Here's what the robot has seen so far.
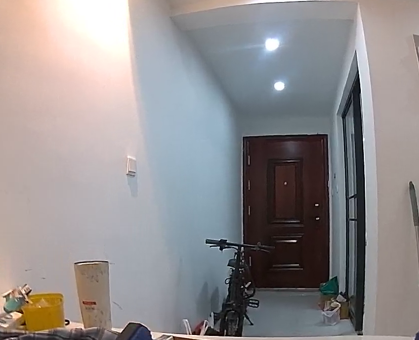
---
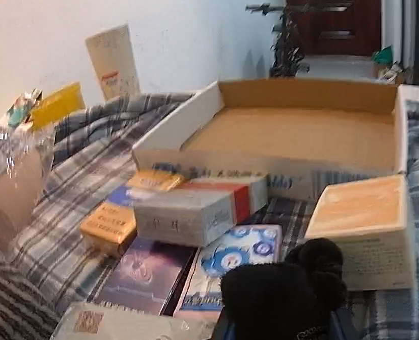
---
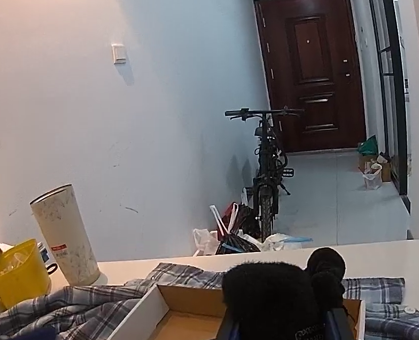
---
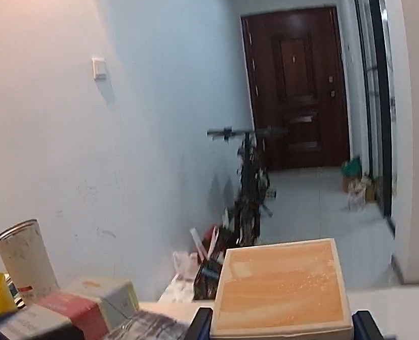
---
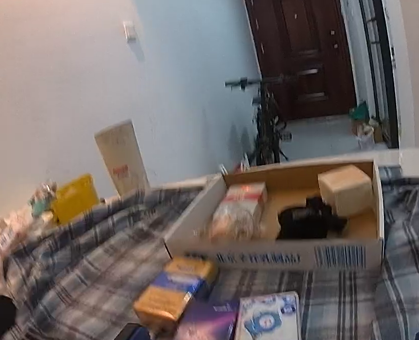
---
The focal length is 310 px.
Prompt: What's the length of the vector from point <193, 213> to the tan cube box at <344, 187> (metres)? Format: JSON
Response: {"result_m": 0.20}

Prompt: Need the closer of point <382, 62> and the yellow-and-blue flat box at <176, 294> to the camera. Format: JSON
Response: {"result": "yellow-and-blue flat box at <176, 294>"}

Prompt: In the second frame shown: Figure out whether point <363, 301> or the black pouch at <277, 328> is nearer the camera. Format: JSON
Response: {"result": "black pouch at <277, 328>"}

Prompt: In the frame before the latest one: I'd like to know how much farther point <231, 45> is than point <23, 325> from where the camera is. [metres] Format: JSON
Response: {"result_m": 3.20}

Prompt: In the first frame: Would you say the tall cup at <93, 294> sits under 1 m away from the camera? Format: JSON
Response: {"result": true}

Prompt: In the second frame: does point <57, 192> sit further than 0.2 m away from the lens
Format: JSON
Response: {"result": true}

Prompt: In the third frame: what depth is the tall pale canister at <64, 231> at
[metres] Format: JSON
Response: {"result_m": 0.47}

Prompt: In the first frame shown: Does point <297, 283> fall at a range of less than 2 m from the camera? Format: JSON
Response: {"result": false}

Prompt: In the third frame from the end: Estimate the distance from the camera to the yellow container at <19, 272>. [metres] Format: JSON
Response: {"result_m": 0.44}

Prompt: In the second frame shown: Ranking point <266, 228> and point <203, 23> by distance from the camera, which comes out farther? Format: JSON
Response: {"result": "point <203, 23>"}

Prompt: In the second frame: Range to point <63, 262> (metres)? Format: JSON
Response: {"result_m": 0.24}

